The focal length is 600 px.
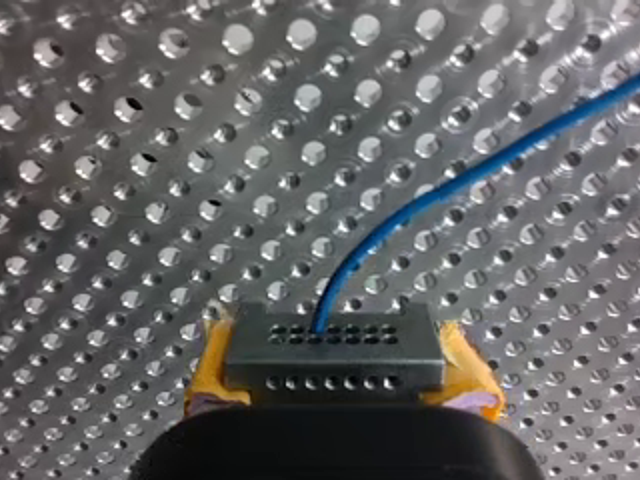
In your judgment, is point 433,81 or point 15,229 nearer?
point 433,81

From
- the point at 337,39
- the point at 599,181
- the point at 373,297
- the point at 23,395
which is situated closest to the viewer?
the point at 337,39

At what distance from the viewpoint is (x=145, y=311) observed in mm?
251

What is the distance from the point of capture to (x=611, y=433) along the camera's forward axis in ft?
0.97

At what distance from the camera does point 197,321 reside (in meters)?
0.26

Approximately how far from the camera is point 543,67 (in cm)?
19.6

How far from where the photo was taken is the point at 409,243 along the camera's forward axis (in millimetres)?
232

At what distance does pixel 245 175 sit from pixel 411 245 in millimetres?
69

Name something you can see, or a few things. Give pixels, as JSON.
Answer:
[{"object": "cable", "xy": [497, 157]}]

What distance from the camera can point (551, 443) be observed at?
300 mm

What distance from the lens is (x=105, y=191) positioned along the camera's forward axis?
8.67 inches

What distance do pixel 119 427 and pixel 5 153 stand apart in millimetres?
146

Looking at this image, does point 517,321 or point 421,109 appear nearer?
point 421,109

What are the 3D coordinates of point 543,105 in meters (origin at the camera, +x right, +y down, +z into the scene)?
(0.074, -0.045, 0.203)

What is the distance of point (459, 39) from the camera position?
190 mm

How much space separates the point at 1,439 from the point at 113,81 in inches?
7.92

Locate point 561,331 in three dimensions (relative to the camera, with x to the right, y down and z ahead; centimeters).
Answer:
(10.4, 3.9, 25.8)
